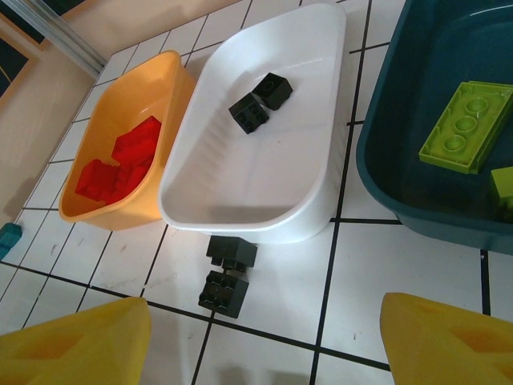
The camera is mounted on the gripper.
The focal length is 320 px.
To center the flat lime green plate at pixel [465, 128] on the tool axis, the gripper moves 13.9cm to the right and 1.8cm up.
